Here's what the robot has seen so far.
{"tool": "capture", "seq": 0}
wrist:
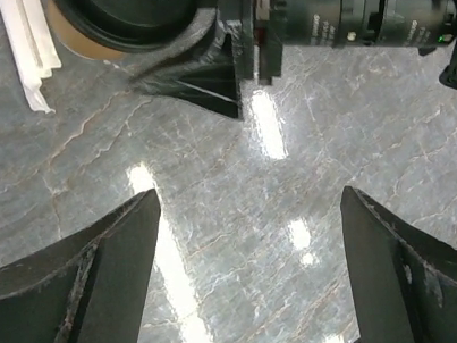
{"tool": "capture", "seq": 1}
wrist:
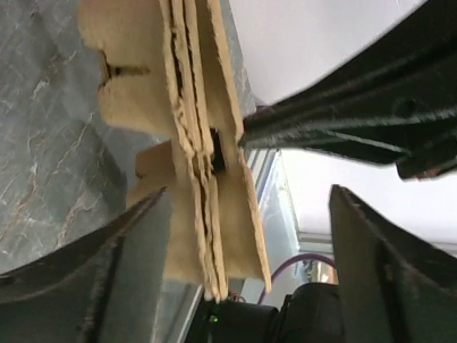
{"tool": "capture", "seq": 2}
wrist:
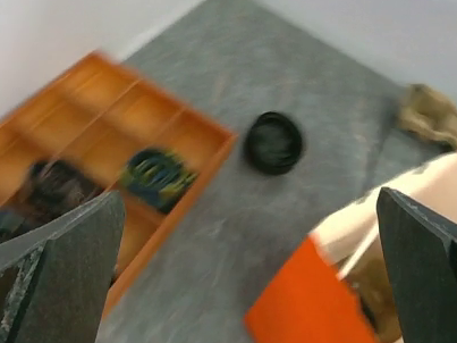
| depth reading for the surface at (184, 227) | 61.4 cm |
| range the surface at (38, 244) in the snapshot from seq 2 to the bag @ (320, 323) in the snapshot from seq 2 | 32.8 cm |
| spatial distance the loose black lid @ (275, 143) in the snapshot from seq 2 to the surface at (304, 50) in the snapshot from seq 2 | 27.3 cm |
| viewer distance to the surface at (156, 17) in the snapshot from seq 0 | 23.6 cm |
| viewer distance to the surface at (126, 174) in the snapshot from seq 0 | 33.8 cm |
